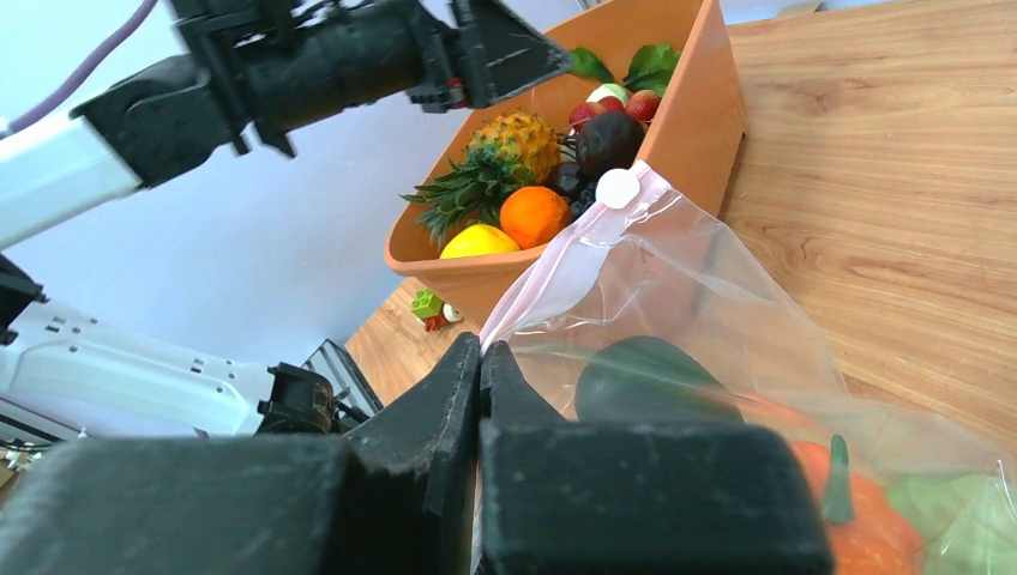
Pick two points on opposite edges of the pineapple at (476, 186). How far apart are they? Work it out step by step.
Actual span ~ 16.6 cm
Opposite edges: (429, 229), (547, 123)
Span in the image = sqrt((547 - 429)**2 + (229 - 123)**2) = 159 px
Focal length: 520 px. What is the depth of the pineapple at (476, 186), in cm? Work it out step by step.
Depth = focal length * actual span / span in the image = 520 * 16.6 / 159 = 54.3 cm
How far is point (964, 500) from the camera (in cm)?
26.4
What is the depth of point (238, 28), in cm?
28.4
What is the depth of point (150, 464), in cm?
3.2
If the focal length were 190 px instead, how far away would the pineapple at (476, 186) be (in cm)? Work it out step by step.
Depth = focal length * actual span / span in the image = 190 * 16.6 / 159 = 19.8 cm
